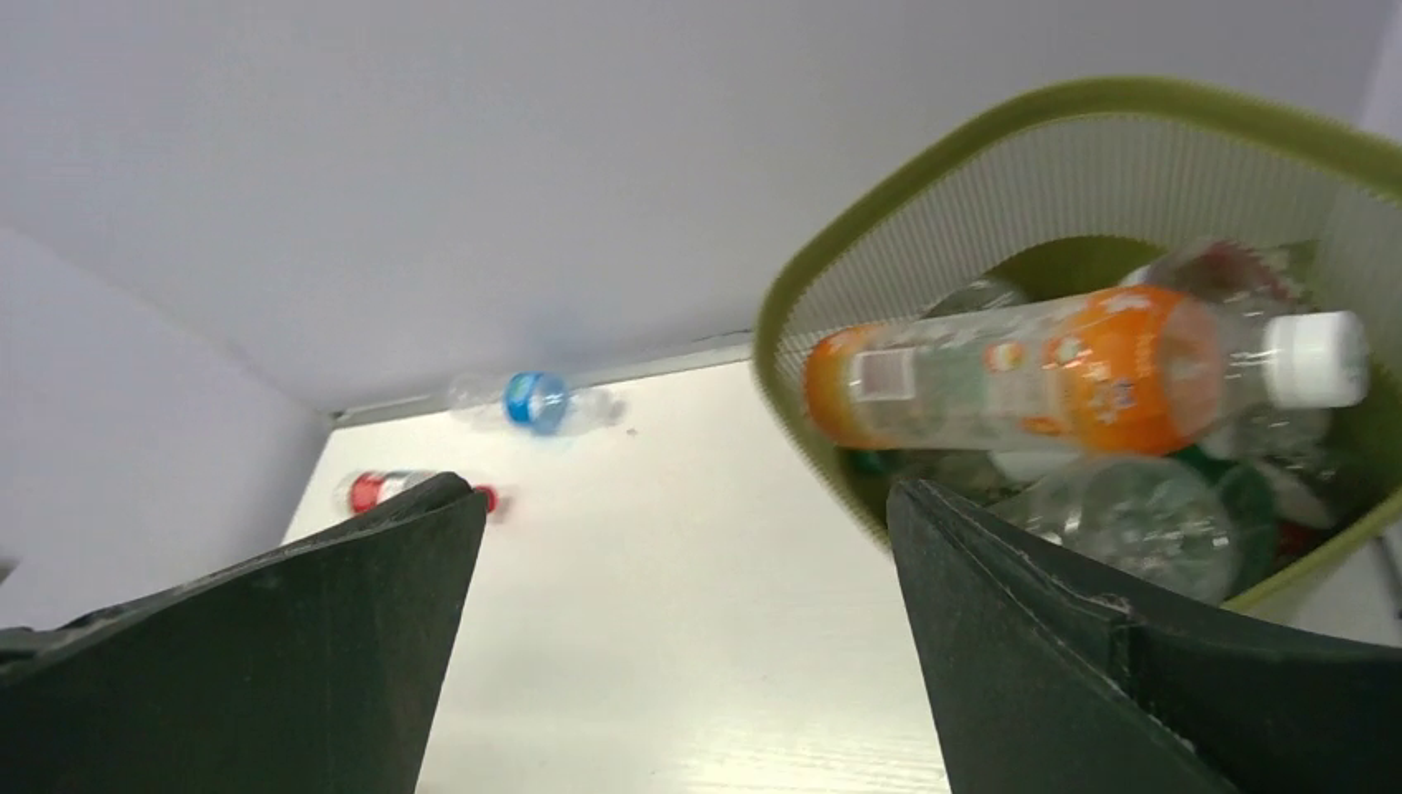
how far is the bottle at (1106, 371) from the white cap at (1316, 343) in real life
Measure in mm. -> ~58 mm
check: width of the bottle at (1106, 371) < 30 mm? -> no
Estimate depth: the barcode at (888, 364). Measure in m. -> ~0.328 m
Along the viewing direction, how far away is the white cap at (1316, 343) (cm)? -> ~22.1 cm
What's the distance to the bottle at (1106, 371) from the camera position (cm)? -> ~24.7 cm
